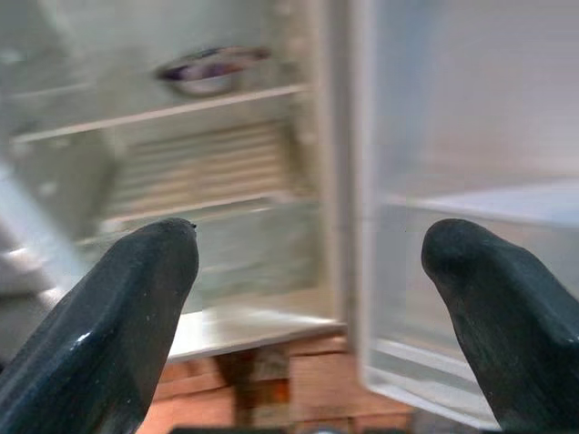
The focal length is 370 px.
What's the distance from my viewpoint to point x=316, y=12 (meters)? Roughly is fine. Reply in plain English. From the viewpoint of this photo, point x=316, y=12 is 0.30 meters away.
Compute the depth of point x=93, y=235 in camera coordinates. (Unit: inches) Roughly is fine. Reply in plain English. Seen from the camera, point x=93, y=235 lies at a depth of 23 inches.
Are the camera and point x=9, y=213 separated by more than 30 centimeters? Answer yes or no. Yes.
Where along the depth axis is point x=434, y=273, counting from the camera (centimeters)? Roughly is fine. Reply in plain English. Along the camera's viewing axis, point x=434, y=273 is 10 centimeters out.
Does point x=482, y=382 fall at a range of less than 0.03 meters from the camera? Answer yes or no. No.
